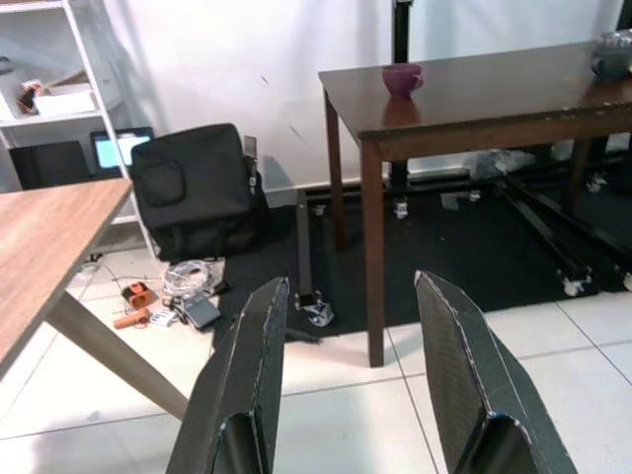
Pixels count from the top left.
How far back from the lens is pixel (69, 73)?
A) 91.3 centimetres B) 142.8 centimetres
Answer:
B) 142.8 centimetres
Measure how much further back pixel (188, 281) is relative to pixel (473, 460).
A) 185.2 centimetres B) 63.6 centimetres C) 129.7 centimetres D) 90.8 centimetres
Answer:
C) 129.7 centimetres
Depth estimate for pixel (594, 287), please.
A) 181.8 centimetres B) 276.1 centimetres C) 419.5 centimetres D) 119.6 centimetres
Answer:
D) 119.6 centimetres
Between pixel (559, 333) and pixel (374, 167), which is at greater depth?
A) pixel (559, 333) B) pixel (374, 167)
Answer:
A) pixel (559, 333)
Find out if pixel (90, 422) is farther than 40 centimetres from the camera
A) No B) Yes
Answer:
B) Yes
